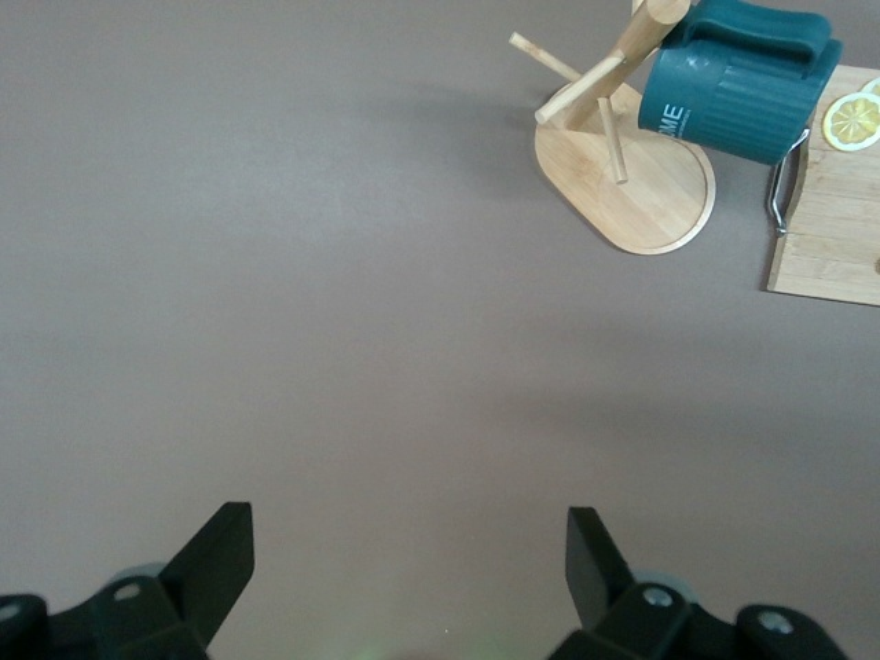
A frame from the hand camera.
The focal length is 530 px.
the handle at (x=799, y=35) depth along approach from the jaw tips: 14.5cm
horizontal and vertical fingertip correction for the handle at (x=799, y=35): right 20.5cm and up 21.5cm
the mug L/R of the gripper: right
